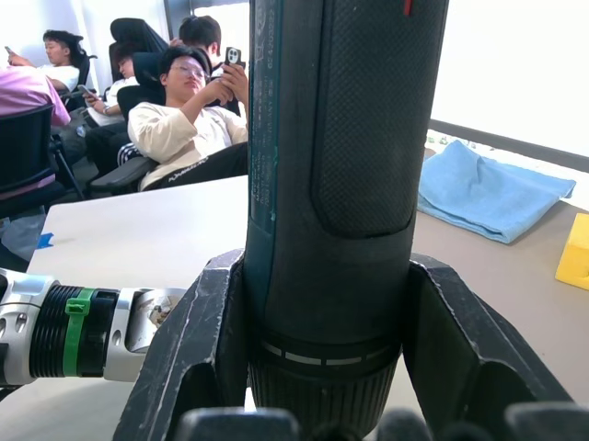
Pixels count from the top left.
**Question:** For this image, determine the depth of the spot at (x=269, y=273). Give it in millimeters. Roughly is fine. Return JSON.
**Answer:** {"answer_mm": 72}

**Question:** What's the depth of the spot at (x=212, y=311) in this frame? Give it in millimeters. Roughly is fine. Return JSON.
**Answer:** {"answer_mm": 64}

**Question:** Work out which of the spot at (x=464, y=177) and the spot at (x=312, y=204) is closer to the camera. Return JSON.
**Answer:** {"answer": "spot at (x=312, y=204)"}

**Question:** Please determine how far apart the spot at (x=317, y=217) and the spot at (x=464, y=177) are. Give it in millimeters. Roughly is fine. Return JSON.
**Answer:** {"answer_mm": 638}

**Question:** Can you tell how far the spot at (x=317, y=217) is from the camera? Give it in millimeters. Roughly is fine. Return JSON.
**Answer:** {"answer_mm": 65}

